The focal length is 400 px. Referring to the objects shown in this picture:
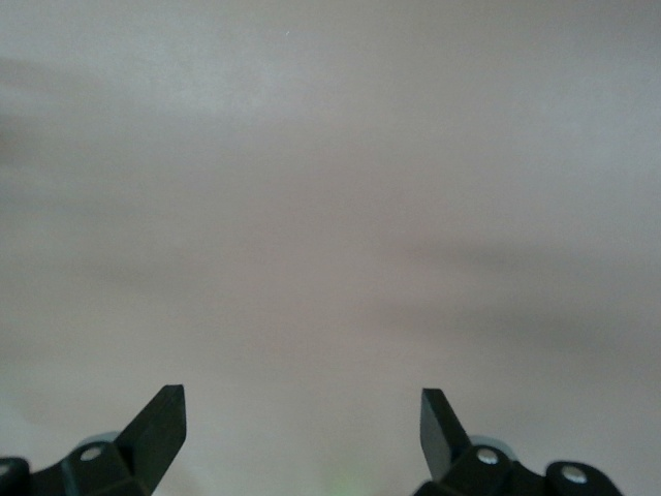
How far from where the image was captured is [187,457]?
2.094 ft

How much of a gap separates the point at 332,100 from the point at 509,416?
50.4 centimetres

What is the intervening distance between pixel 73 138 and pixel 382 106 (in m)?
0.404

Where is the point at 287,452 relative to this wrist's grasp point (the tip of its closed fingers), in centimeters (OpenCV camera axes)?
(-6.0, 25.6, 45.7)

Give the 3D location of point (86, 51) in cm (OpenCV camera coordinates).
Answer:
(-30.6, -24.6, 49.1)

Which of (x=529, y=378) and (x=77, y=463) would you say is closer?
(x=77, y=463)

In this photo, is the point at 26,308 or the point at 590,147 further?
the point at 26,308

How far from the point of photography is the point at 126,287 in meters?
0.571

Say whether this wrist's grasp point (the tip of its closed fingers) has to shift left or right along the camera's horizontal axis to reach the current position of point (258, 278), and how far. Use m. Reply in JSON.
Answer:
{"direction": "left", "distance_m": 0.092}

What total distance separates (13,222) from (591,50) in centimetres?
77.4

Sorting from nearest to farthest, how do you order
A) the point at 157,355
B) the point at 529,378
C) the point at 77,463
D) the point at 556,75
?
the point at 77,463, the point at 556,75, the point at 529,378, the point at 157,355

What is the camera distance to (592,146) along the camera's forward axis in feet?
1.558

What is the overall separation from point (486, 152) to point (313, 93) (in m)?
0.223

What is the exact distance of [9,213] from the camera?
0.555 metres

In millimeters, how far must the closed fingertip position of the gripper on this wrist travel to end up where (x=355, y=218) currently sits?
372

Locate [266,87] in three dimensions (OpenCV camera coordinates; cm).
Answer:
(-8.1, -19.8, 48.7)

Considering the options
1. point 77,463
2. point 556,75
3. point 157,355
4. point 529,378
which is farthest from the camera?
point 157,355

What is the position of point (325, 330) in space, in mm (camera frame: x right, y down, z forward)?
(-10, 113, 563)

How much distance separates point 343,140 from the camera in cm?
49.6

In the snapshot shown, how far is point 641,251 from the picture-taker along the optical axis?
0.502 meters

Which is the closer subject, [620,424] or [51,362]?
[620,424]

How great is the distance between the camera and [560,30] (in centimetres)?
44.7

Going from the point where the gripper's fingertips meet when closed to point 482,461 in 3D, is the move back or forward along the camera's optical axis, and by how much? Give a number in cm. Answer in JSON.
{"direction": "back", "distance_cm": 6.3}

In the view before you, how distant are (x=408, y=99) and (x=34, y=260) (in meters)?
0.564

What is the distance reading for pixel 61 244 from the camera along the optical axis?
22.08 inches

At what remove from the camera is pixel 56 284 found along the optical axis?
22.75 inches

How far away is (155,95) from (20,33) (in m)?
0.180
